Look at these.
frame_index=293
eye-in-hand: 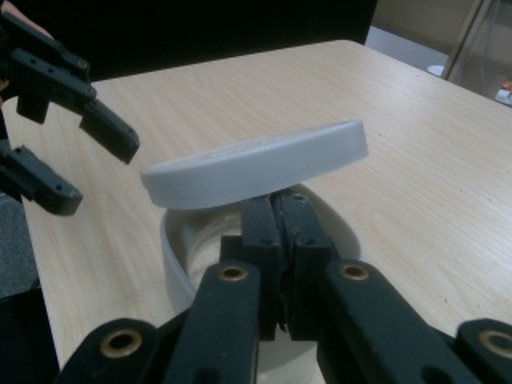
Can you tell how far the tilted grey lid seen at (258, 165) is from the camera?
Roughly 10.5 cm.

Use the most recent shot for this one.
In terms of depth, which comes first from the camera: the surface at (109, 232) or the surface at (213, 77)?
The surface at (109, 232), it seems.

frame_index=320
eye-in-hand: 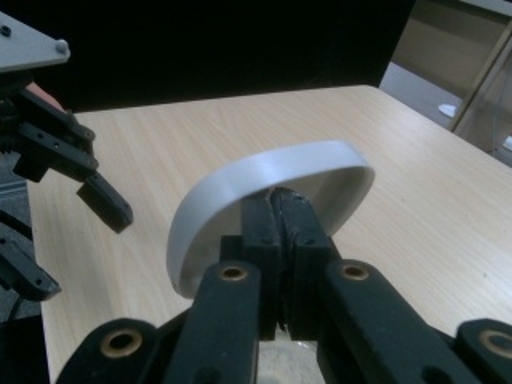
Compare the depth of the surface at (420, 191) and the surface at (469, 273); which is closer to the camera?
The surface at (469, 273), it seems.

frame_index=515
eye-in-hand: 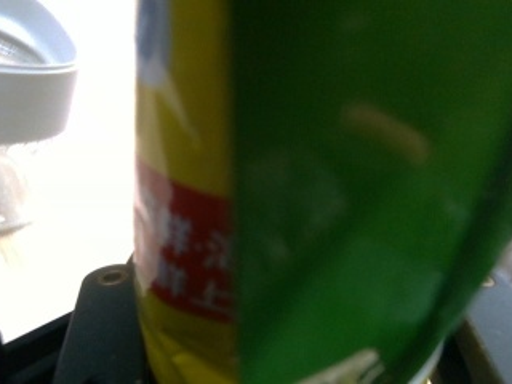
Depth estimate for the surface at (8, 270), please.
I'd estimate 16.7 cm.

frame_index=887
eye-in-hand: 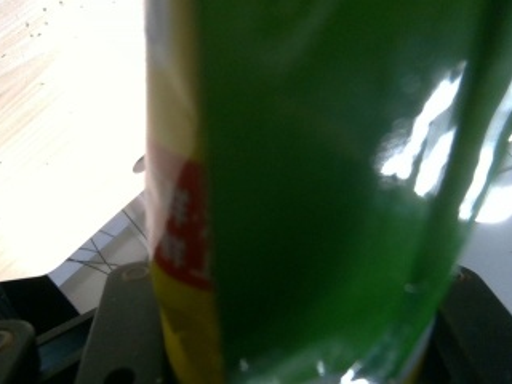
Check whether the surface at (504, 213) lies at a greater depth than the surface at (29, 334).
Yes.

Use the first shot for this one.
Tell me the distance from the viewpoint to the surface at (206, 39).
That's 89.7 cm.

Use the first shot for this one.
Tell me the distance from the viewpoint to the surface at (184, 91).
Around 45.6 cm.

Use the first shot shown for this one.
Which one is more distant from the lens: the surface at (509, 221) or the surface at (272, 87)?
That would be the surface at (272, 87).

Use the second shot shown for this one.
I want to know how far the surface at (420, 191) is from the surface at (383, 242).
Around 11.6 cm.

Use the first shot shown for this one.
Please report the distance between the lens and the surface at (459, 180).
Close to 36.1 cm.

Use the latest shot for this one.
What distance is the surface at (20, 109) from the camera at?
25.5 cm or so.

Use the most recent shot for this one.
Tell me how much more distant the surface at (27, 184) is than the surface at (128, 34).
Close to 6.4 cm.

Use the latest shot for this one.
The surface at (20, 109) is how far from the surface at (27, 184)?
About 11.6 cm apart.

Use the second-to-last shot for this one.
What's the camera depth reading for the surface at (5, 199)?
Depth: 18.9 cm.

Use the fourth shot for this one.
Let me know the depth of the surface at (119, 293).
About 7.2 cm.

